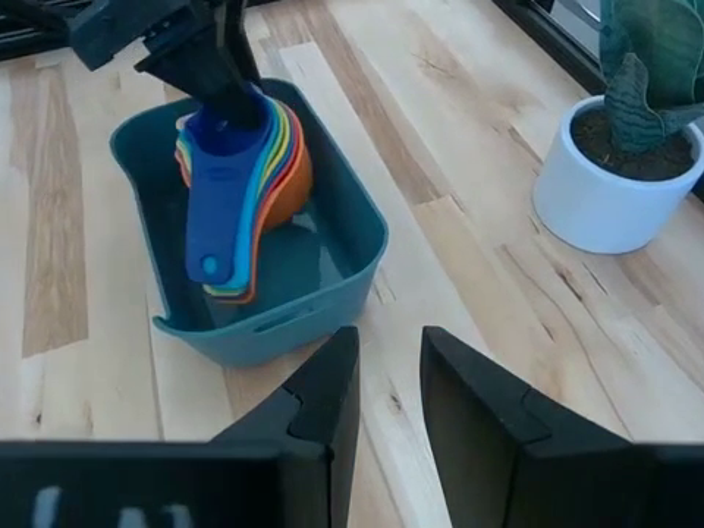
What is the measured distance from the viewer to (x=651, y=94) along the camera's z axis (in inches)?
11.15

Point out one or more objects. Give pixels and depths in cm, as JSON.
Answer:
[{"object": "handles", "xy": [213, 253], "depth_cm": 29.0}, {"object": "nested measuring cups", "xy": [255, 166], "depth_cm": 30.1}]

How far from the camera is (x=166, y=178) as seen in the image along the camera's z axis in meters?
0.38

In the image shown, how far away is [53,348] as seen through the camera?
337 millimetres

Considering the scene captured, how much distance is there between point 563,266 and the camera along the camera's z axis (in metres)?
0.37

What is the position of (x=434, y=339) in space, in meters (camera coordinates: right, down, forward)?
(0.016, 0.015, 0.095)

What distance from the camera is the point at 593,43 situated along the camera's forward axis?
508 mm

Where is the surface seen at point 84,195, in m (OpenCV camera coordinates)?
(-0.240, -0.061, 0.422)

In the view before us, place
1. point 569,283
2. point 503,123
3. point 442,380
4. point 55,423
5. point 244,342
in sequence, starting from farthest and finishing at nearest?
point 503,123
point 569,283
point 55,423
point 244,342
point 442,380

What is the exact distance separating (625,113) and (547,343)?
16.1 cm

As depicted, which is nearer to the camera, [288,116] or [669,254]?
[288,116]

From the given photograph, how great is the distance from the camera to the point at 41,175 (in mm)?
439

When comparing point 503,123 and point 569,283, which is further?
point 503,123

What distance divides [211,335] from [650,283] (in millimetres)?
317

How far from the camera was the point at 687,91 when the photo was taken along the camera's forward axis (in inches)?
10.60

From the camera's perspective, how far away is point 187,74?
0.930 ft

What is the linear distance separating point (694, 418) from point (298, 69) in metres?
0.47

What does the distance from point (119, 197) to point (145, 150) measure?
0.09m
